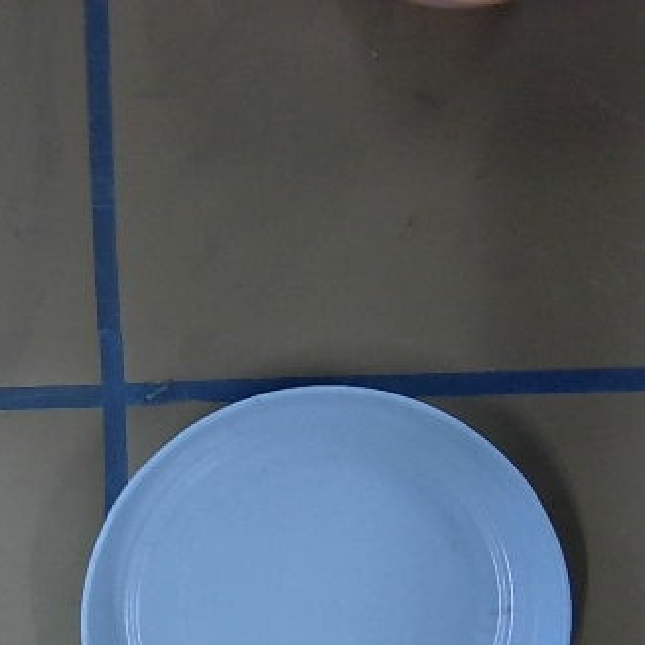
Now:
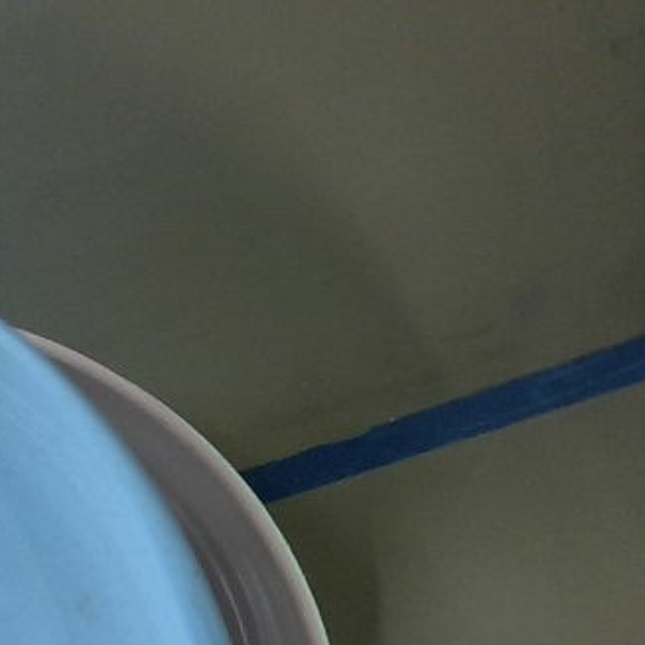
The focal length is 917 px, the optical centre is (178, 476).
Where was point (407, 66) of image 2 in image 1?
out of view
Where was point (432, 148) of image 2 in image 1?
out of view
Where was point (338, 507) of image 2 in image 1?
out of view
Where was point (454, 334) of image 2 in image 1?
out of view
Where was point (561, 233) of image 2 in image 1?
out of view
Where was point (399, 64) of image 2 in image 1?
out of view
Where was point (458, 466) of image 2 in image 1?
out of view
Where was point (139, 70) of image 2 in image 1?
out of view
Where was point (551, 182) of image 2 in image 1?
out of view
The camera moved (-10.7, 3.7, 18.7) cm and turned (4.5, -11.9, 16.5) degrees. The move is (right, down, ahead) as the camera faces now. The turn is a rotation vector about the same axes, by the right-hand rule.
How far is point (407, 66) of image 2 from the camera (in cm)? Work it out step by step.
Same point in image 1: out of view, so can't triangulate
Estimated depth ~ 21.4 cm
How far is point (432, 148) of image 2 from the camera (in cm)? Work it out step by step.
Same point in image 1: out of view, so can't triangulate
Estimated depth ~ 21.5 cm
